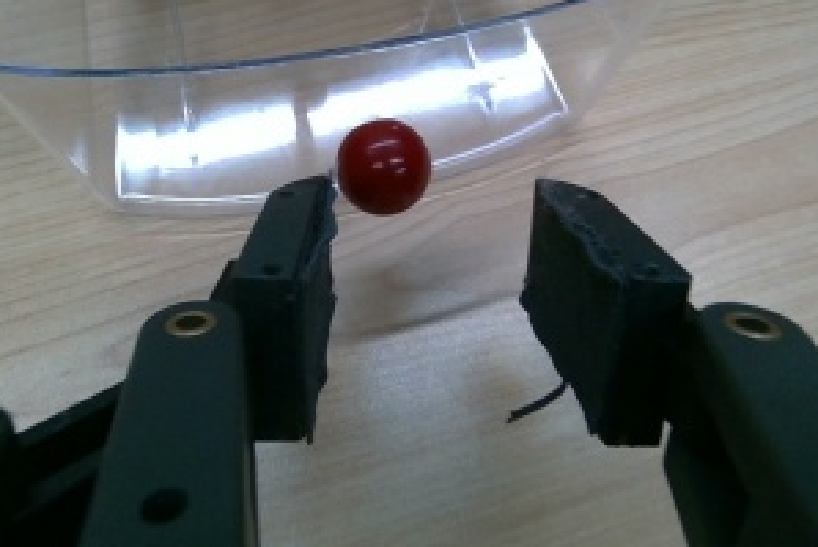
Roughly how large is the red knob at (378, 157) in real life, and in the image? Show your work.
Real span ≈ 1.6 cm
Opposite edges: (362, 124), (405, 210)
Span in the image = sqrt((405 - 362)^2 + (210 - 124)^2) = 96 px
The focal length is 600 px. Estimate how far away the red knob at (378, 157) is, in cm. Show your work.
Distance = focal length * real span / span in the image = 600 * 1.6 / 96 = 10.0 cm
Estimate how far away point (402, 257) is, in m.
0.14
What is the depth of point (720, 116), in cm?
16.1
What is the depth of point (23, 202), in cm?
14.7
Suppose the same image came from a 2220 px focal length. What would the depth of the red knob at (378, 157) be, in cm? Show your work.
Distance = focal length * real span / span in the image = 2220 * 1.6 / 96 = 37.0 cm
